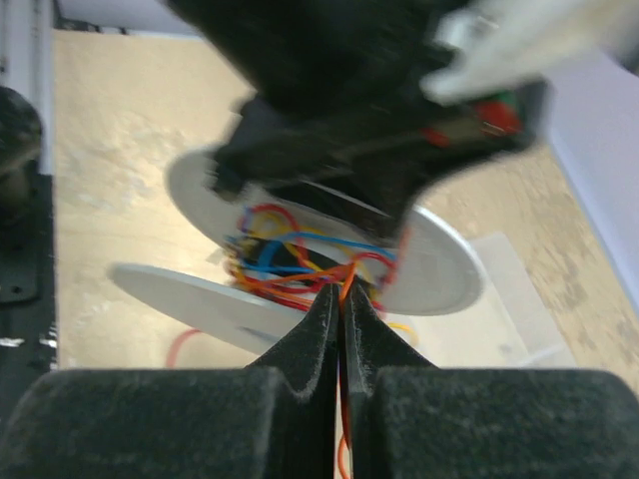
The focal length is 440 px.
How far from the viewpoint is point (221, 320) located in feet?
0.741

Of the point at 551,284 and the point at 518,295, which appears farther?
the point at 551,284

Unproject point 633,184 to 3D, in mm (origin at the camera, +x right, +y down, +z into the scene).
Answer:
(467, -83, 614)

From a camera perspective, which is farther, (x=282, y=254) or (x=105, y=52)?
(x=105, y=52)

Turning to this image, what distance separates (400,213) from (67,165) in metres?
0.419

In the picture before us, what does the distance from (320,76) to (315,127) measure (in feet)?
0.039

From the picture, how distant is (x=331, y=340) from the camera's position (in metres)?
0.094

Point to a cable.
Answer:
(346, 284)

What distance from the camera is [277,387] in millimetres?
36

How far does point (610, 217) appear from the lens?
0.650m

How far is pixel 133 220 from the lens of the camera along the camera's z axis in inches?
17.70

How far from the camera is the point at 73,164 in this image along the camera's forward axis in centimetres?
45.9

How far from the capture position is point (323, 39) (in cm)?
9.5

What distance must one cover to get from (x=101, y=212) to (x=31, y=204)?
0.189 feet

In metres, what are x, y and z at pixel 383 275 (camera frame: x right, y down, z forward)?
(0.034, 0.019, 0.229)

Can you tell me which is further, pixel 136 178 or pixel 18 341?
pixel 136 178

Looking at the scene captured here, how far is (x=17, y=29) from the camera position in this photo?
20.15 inches

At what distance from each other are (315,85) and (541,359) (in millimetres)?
484
